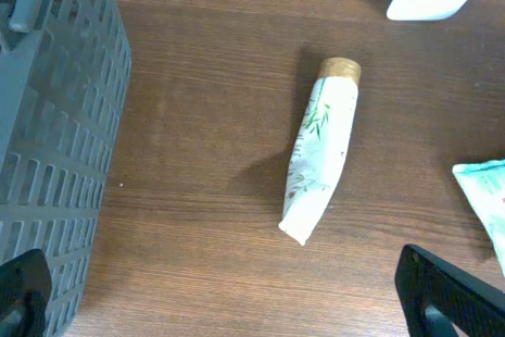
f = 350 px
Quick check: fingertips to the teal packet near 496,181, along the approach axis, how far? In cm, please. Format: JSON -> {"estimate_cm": 26.1}
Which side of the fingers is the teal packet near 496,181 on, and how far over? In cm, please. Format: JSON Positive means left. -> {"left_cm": -30.3}
